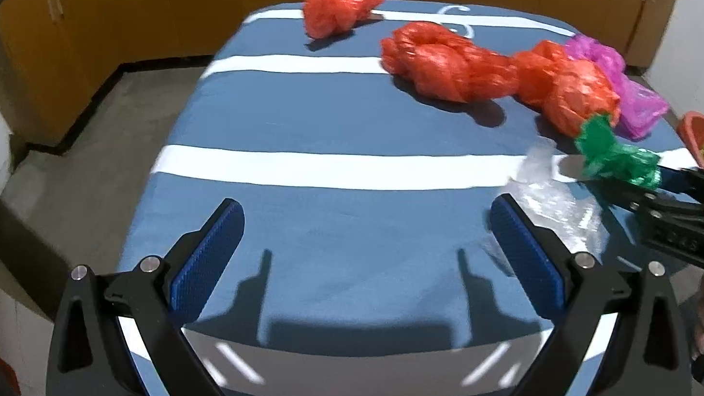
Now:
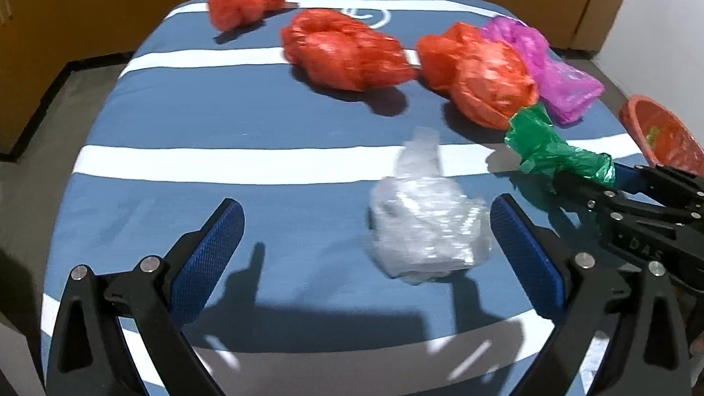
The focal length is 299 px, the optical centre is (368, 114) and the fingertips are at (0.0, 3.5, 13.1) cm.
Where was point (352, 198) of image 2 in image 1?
[468, 203]
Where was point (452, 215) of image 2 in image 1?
[569, 214]
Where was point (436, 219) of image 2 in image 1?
[556, 217]
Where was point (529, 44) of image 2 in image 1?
[609, 63]
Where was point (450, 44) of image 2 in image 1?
[541, 60]
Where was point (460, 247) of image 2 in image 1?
[579, 240]
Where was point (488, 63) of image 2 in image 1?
[583, 79]
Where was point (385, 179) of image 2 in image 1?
[511, 182]
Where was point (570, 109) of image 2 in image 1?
[641, 125]
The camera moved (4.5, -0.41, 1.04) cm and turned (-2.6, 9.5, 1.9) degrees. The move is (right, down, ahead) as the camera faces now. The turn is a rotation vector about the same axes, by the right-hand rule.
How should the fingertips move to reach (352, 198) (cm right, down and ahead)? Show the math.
Match in image 1: (468, 203)
Lens distortion: too large to triangulate
Depth by eye ≈ 17.5 cm
Right of the camera ≈ -1.0 cm
Down from the camera ≈ 5.1 cm
From the fingertips = (right, down, depth) - fingertips = (-1.0, 5.1, 17.5) - (0.0, 3.5, 13.1) = (-1.0, 1.6, 4.4) cm
Would the fingertips close on that exact spot? no
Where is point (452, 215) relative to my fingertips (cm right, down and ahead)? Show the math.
Match in image 1: (569, 214)
Lens distortion: too large to triangulate
Depth by eye ≈ 12.9 cm
Right of the camera ≈ 3.9 cm
Down from the camera ≈ 4.7 cm
From the fingertips = (right, down, depth) - fingertips = (3.9, 4.7, 12.9) - (0.0, 3.5, 13.1) = (3.9, 1.2, -0.2) cm
Would the fingertips close on that exact spot? maybe
